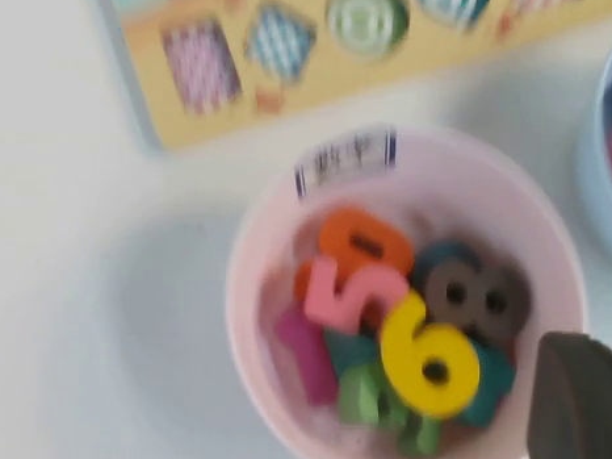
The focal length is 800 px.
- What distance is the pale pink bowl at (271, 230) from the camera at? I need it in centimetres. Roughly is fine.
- roughly 28 cm
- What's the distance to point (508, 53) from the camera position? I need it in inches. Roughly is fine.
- roughly 14 in
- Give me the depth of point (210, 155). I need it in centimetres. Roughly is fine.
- roughly 33 cm
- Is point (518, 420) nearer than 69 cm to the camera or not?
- yes
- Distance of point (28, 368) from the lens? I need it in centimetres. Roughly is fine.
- roughly 30 cm
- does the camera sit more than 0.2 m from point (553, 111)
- yes
